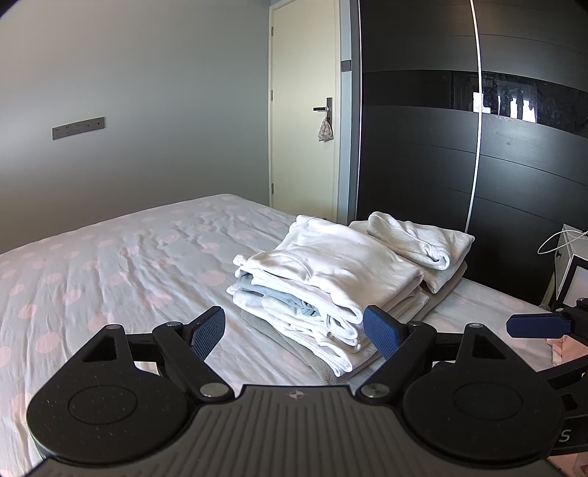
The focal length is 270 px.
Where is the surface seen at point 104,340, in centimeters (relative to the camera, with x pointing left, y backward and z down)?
(7.1, -7.8, 3.6)

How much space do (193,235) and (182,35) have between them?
1974 mm

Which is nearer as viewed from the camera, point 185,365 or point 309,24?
point 185,365

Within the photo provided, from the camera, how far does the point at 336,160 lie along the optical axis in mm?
2041

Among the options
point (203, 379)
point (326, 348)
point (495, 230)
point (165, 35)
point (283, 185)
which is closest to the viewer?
point (203, 379)

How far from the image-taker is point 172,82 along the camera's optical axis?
1748 mm

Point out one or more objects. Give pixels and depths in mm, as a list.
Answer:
- black wardrobe [478,146]: 1250 mm
- white bag [325,130]: 1961 mm
- cream door [304,110]: 2115 mm
- smaller folded pale garment [422,239]: 567 mm
- bed [110,264]: 654 mm

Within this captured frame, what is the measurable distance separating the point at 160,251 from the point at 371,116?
1.639 metres

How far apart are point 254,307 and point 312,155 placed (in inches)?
77.21

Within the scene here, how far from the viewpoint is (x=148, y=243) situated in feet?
2.632

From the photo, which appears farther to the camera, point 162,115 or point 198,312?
point 162,115

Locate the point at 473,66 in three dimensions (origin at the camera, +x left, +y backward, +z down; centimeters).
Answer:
(-103.4, -107.2, -103.2)

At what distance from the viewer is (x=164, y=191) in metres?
1.998

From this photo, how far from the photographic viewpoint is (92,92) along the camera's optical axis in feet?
4.446

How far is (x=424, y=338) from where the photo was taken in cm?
8.6

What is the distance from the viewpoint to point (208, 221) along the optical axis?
3.326 ft

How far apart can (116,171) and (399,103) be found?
207.4 centimetres

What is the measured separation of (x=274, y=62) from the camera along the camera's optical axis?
7.165ft
